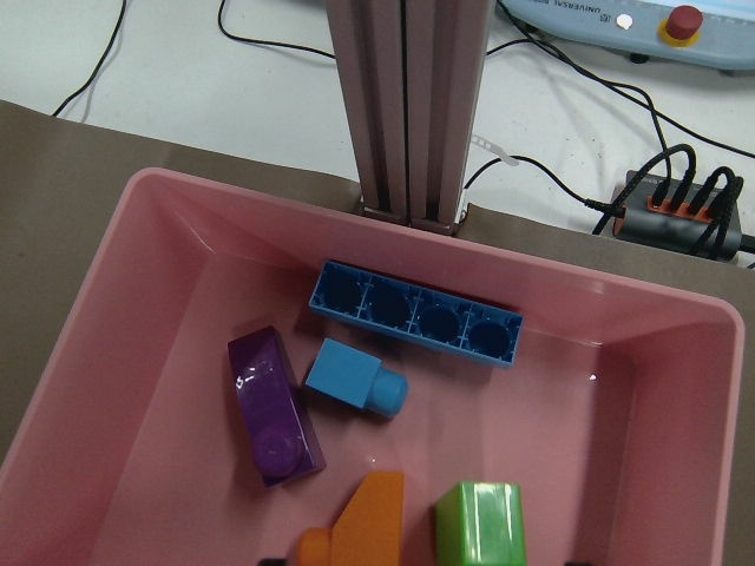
The physical length of the long light-blue bar comes to roughly 128 mm.
The estimated depth of the long light-blue bar from the camera is 335 mm.
Between the small light-blue cube and the aluminium post, the object deeper in the scene is the small light-blue cube.
